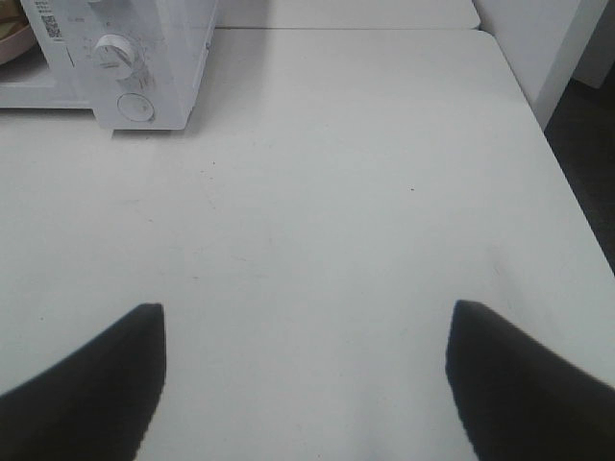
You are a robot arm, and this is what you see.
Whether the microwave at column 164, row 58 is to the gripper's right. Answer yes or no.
No.
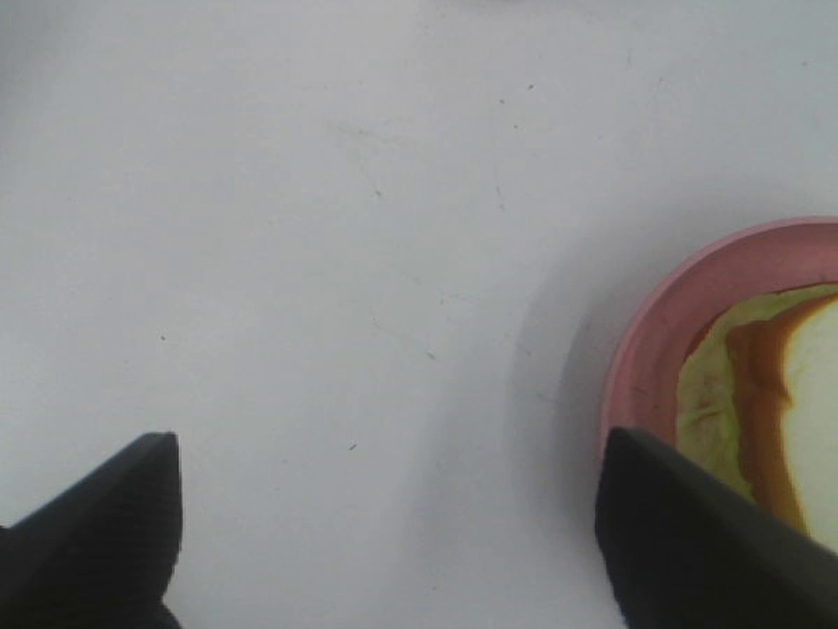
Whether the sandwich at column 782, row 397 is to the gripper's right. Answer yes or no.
Yes.
